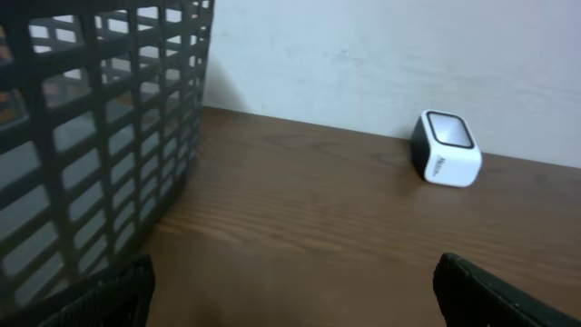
What's the actual width across the small white box-shaped scanner, in m? Digits only. 0.119
Guess how far the small white box-shaped scanner is from the lens. In m, please. Digits only. 0.468
